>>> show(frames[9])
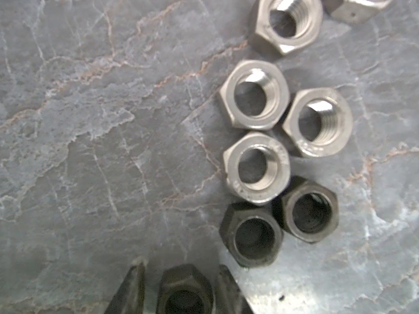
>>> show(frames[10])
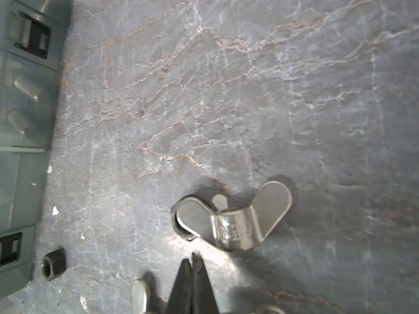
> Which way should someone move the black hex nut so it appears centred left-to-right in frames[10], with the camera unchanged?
Right
